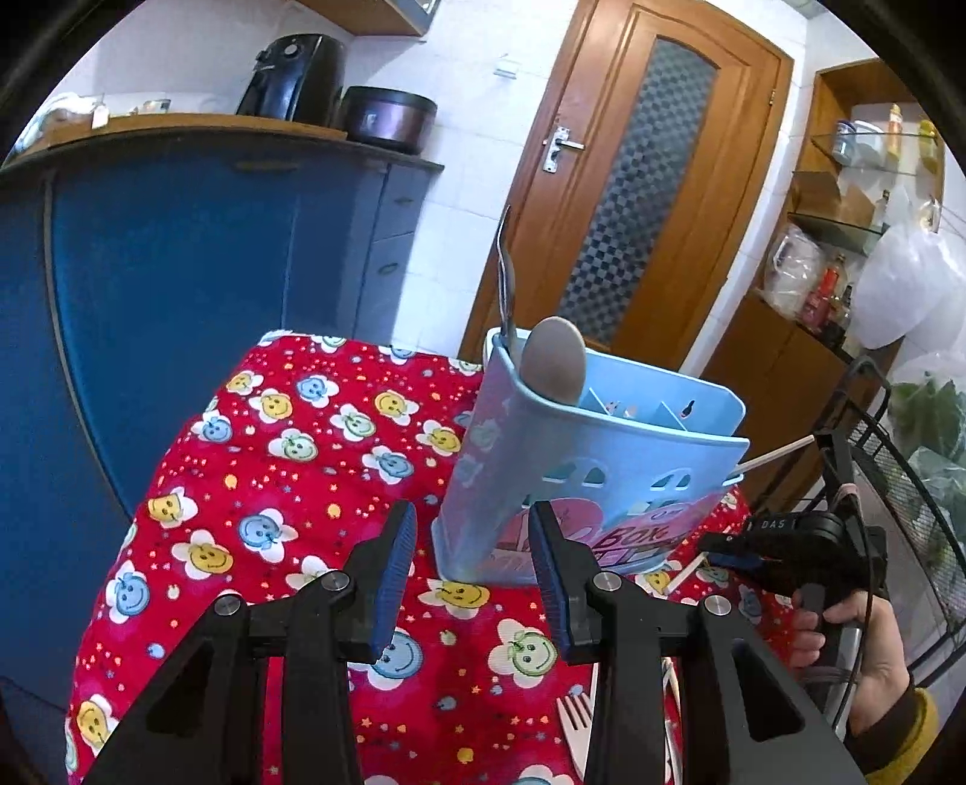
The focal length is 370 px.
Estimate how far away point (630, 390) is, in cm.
21.3
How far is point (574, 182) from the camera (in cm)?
106.8
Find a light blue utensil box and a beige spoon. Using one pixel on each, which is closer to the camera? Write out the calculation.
Light blue utensil box: at (632, 467), depth ≈ 15.6 cm
Beige spoon: at (551, 369), depth ≈ 12.9 cm
Comparison: 12.9 < 15.6
Answer: beige spoon
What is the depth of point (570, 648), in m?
0.061
